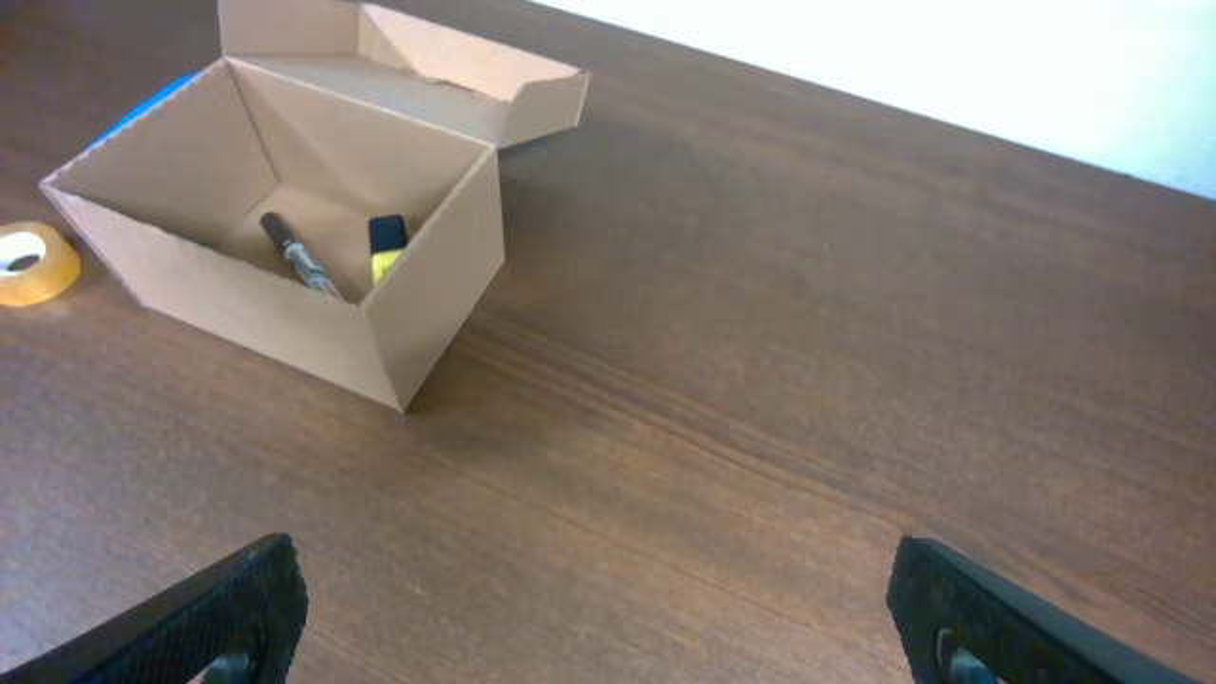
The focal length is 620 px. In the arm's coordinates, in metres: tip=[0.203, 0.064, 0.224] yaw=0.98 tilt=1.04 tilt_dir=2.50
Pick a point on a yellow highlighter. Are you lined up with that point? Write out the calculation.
Yellow highlighter: at (386, 227)
Where the gripper would land if lowered straight down: below the picture
Gap right in the picture ≈ -0.135 m
Gap up in the picture ≈ 0.280 m
Picture right, in the arm's axes = (cos(yaw), sin(yaw)) = (cos(0.98), sin(0.98)) = (0.557, 0.830)
Picture up, in the arm's axes = (-sin(yaw), cos(yaw)) = (-0.830, 0.557)
Move = gap right × picture right + gap up × picture up = -0.135 × (0.557, 0.830) + 0.280 × (-0.830, 0.557) = (-0.308, 0.044) m
Target = tip + move = (0.203, 0.064) + (-0.308, 0.044) = (-0.105, 0.108) m
Distance to move = √((-0.308)² + 0.044²) = 0.311 m
Lined up (within 0.02 m)? 0.311 ≥ 0.02, so no
